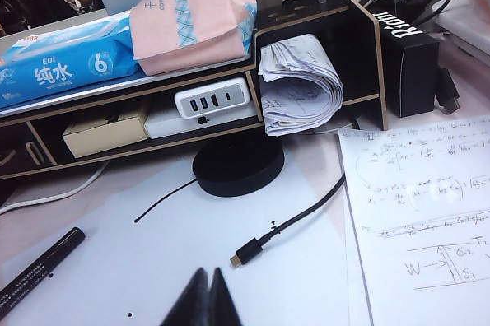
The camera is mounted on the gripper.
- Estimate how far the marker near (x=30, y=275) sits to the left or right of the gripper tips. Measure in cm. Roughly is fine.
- Left 18 centimetres
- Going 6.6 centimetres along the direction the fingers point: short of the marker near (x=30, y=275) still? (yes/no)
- Yes
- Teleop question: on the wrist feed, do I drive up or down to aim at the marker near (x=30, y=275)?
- Down
